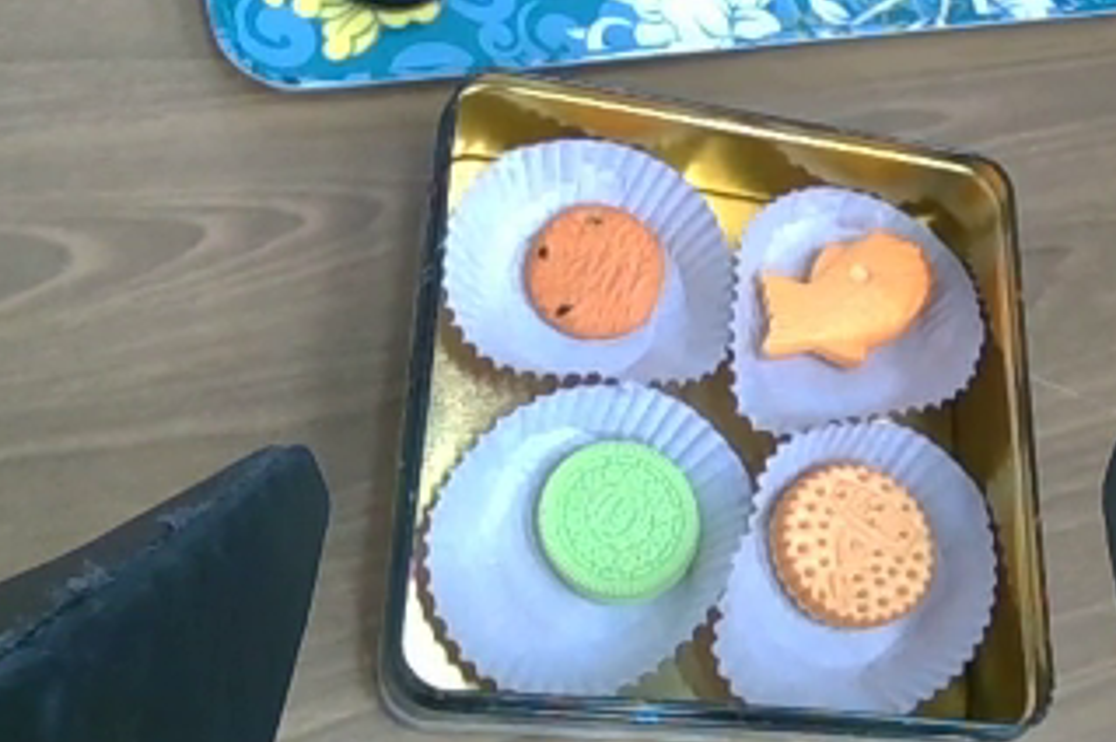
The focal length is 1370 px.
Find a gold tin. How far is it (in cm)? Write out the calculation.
Pixel: (739, 162)
Endpoints: (712, 734), (739, 115)
Span in the image = √((739 − 712)² + (734 − 115)²) = 620 px
True span ≈ 17.6 cm
Depth = focal length × true span / span in the image = 1370 × 17.6 / 620 = 38.9 cm
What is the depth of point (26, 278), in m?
0.368
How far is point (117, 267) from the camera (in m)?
0.376
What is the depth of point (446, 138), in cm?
36.9
